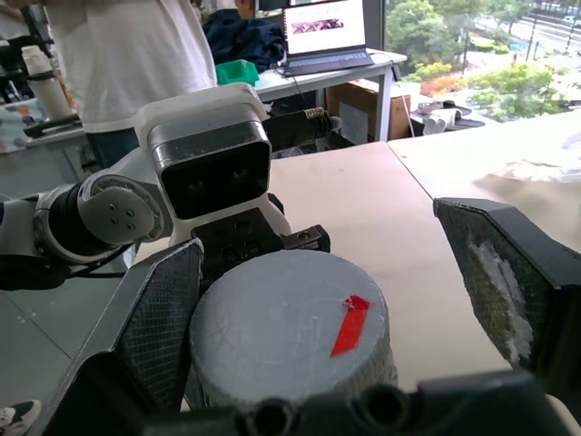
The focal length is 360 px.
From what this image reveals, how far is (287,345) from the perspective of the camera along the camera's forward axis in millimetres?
78

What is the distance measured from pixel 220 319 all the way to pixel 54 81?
4.287 ft

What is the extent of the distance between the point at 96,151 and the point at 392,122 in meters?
1.088

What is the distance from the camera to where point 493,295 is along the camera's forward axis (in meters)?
0.074

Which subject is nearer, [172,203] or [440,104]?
[172,203]

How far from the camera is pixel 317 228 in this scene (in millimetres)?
164

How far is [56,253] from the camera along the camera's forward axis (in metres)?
0.264

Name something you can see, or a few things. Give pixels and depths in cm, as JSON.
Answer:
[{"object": "pale grey lid", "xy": [291, 331], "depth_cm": 8.1}, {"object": "person", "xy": [135, 45], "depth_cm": 91.6}, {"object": "laptop", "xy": [322, 27], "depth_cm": 138.7}]

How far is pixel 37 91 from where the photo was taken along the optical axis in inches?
42.80

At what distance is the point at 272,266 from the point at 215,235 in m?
0.061

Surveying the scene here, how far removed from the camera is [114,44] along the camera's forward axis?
90.5 cm

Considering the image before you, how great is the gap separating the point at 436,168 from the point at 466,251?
1.756ft

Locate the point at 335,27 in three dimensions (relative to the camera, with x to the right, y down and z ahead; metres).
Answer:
(0.195, -0.759, 1.395)

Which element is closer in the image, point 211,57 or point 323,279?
point 323,279

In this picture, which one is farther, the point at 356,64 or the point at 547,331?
the point at 356,64

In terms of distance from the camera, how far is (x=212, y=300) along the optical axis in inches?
3.46

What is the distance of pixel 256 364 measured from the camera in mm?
77

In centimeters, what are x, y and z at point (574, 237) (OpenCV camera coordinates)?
(32.2, 2.0, 39.2)
